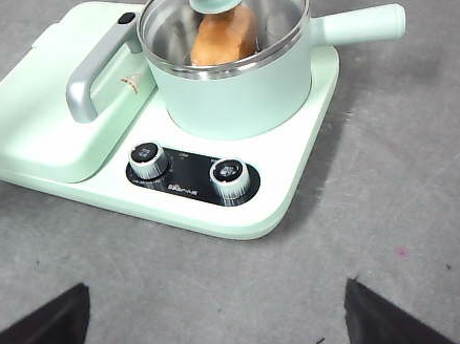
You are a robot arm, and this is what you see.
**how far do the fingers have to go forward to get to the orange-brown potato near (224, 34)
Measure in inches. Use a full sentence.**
Depth-wise, along the approach, the orange-brown potato near (224, 34) lies in front of the fingers by 13.2 inches.

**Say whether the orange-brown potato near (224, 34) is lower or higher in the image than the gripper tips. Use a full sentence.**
The orange-brown potato near (224, 34) is higher in the image.

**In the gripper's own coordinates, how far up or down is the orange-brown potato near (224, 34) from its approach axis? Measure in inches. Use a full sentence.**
The up/down move of the end effector in its own frame that lines it up with the orange-brown potato near (224, 34) is 1.7 inches up.

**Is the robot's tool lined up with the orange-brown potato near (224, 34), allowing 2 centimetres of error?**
nope

